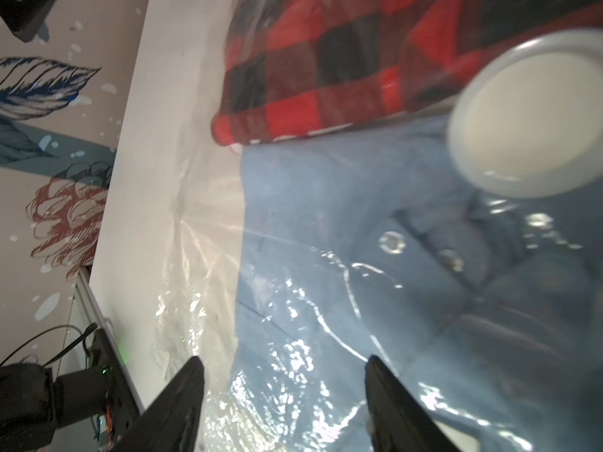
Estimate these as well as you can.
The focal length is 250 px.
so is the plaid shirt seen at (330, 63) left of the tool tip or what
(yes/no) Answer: No.
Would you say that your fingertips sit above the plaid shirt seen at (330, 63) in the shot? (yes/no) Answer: No.
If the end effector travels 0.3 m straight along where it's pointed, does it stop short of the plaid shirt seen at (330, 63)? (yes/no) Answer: No.
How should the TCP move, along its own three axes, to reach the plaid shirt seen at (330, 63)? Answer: 0.029 m to the right; 0.100 m up; 0.110 m forward.
